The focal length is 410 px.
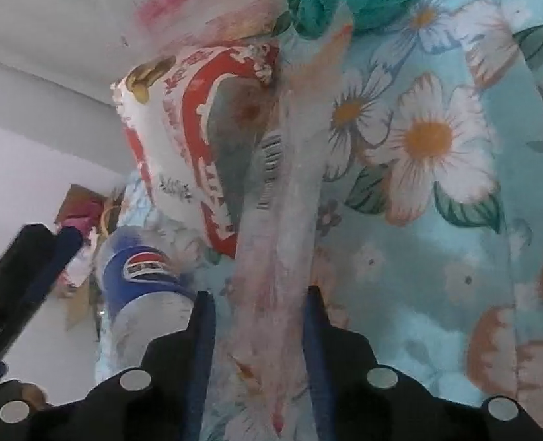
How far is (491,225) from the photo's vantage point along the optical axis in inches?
5.05

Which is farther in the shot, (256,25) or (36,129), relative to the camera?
(36,129)

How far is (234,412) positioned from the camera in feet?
0.68

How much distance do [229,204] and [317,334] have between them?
6.04 inches

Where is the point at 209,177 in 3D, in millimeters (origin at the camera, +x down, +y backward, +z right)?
(-25, -229, -36)

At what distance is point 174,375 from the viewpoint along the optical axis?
0.08m

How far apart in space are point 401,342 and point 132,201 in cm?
41.0

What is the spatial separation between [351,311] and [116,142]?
1.46 meters

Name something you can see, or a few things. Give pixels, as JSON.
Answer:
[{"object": "clear wrapper", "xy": [282, 244]}]

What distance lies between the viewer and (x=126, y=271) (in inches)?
10.35

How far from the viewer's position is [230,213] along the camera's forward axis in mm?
242

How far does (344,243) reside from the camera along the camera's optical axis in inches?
7.20

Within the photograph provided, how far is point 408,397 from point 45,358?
1.74 m

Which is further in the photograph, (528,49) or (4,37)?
(4,37)

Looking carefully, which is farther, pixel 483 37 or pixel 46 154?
pixel 46 154

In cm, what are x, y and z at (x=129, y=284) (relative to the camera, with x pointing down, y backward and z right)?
(4.2, -25.0, -9.2)

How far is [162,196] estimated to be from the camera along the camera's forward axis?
32.1 centimetres

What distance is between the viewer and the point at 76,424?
63 millimetres
